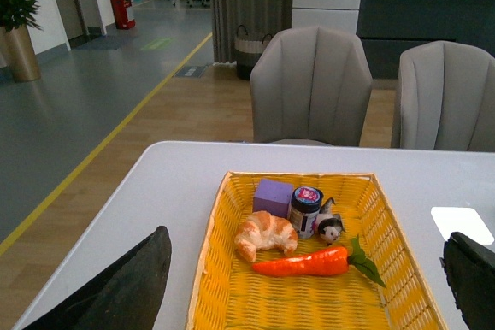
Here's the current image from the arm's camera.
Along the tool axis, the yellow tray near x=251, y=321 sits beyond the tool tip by 20.6cm.
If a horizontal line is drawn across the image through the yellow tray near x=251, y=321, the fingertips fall above it.
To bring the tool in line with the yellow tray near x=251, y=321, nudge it left.
